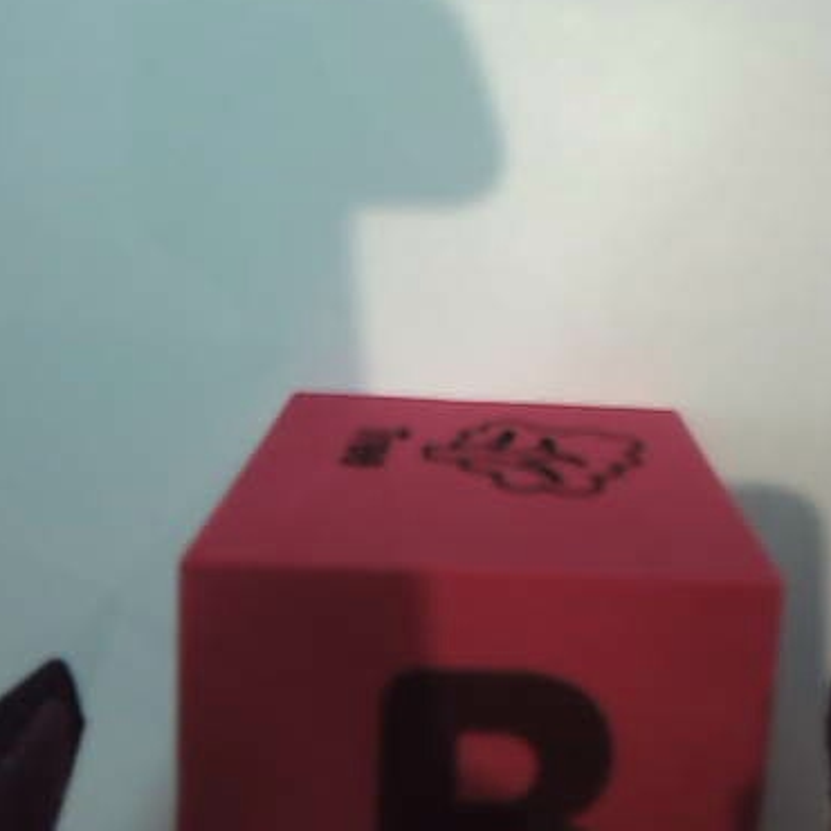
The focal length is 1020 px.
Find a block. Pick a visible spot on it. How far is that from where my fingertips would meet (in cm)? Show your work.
Where the fingertips would meet: at (447, 703), depth: about 9.5 cm
Block: at (466, 616), depth: about 8.6 cm
Forward = object depth - fingertip depth = 8.6 - 9.5 = -0.9 cm
Right of the fingertips: about 0.2 cm
Down from the fingertips: about -1.1 cm
Straight-line distance = sqrt(forward^2 + right^2 + down^2) = sqrt((-0.9)^2 + 0.2^2 + (-1.1)^2) = 1.4 cm
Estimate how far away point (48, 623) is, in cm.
13.6
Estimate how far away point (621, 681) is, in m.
0.088
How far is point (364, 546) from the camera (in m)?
0.088
